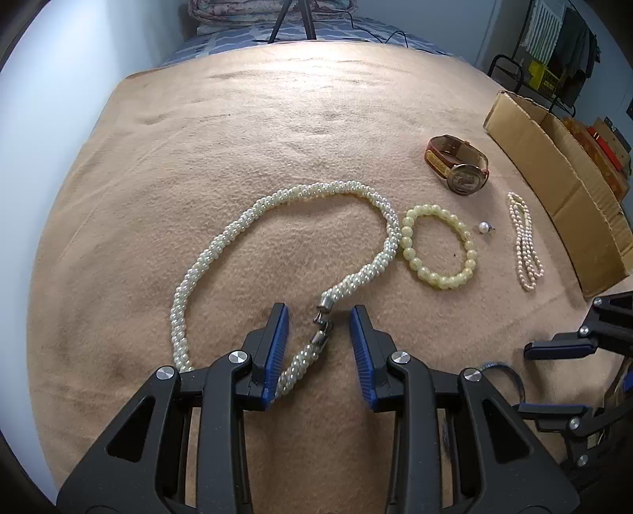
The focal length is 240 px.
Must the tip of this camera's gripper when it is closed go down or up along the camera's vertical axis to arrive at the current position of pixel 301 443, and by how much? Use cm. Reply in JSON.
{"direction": "down", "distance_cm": 5.9}

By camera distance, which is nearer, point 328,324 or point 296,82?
point 328,324

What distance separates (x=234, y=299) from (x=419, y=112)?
273 millimetres

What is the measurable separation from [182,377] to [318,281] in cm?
8.5

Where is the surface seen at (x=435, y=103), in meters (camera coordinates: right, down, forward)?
(0.159, -0.196, 0.258)

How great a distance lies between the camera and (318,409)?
0.099 meters

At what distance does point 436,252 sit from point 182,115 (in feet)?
0.940

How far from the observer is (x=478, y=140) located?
0.219 m

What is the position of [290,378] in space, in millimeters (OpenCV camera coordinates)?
(-13, 62, 104)

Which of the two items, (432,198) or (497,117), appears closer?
(432,198)

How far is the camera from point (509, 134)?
7.61 inches

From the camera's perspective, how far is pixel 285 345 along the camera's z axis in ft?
0.375

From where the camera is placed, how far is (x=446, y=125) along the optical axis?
0.228 metres

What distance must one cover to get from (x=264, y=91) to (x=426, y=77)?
28.9 cm

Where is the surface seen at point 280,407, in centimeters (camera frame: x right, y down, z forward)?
(-1.8, 7.7, 9.9)

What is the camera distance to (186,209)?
0.150 meters

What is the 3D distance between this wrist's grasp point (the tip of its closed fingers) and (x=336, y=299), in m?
0.015

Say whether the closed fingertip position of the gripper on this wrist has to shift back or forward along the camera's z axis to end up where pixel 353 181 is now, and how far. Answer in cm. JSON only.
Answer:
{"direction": "forward", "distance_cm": 3.5}

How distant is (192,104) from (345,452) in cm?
35.0

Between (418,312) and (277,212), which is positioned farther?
(277,212)

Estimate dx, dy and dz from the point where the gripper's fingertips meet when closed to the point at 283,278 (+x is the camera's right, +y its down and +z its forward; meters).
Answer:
(-0.018, -0.019, 0.001)

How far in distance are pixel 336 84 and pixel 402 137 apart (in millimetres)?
130

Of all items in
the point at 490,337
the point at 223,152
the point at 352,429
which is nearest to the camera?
the point at 352,429

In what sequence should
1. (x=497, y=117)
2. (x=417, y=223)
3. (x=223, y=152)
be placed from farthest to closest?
1. (x=497, y=117)
2. (x=223, y=152)
3. (x=417, y=223)

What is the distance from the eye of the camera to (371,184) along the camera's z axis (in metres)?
0.168

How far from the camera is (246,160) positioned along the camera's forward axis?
0.175 metres

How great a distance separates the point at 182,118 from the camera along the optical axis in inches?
8.39
